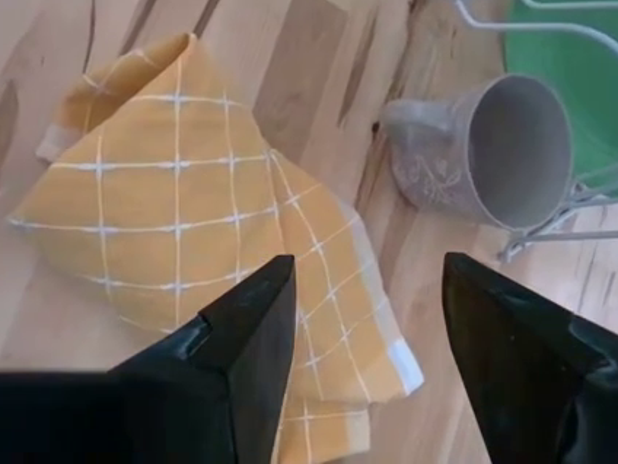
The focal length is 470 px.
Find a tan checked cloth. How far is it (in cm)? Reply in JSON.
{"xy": [198, 216], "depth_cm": 23.6}
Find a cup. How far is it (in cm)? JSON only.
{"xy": [503, 151], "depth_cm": 36.4}
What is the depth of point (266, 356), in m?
0.08
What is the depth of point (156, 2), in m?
0.29
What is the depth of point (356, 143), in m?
0.36
